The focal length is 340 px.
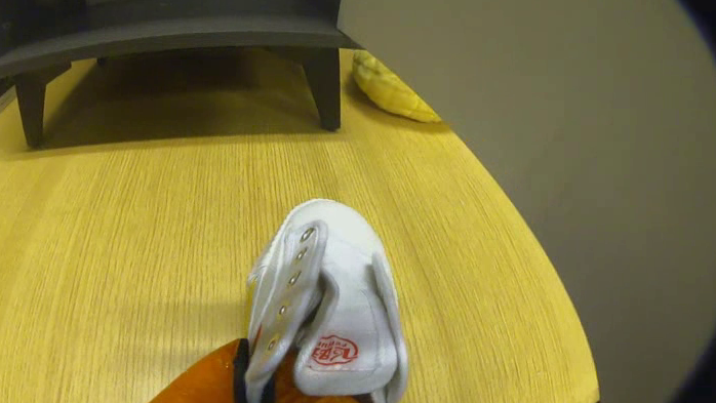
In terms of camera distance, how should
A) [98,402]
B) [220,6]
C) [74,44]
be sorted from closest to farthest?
[98,402] < [74,44] < [220,6]

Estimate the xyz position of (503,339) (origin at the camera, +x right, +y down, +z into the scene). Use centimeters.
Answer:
(11.5, 11.0, 21.2)

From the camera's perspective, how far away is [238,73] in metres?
0.39

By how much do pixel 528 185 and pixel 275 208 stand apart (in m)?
0.19

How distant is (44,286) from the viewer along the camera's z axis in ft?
0.49

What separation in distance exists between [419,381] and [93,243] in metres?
0.25

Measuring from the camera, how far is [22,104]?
19.5 centimetres

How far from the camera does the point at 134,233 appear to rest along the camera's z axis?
20.3cm

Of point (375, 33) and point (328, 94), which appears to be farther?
point (328, 94)

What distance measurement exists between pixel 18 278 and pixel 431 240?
322mm

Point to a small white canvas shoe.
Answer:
(329,301)

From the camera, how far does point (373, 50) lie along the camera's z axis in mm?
199

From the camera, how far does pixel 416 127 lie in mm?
371

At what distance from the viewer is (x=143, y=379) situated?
0.14 metres

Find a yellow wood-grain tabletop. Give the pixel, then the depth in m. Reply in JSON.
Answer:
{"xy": [27, 260], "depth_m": 0.156}

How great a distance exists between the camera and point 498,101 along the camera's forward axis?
0.12 m

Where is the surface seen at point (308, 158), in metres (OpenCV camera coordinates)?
(-0.043, -0.044, 0.296)

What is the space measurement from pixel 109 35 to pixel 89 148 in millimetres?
137

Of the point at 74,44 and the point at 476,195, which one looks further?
the point at 476,195
